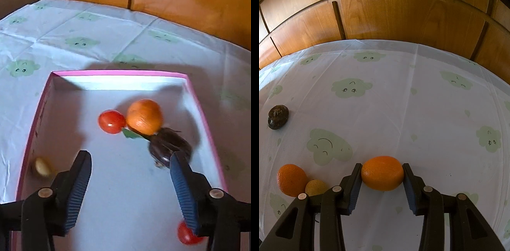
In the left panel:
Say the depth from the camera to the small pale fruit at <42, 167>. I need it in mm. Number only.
161
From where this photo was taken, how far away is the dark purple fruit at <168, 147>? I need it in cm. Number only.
17.7
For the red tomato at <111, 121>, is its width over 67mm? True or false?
false
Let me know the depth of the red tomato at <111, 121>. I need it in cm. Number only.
20.5
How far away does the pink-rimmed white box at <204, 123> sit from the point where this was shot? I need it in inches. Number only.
8.1
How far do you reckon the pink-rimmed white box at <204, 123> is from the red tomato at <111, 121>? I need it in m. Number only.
0.103
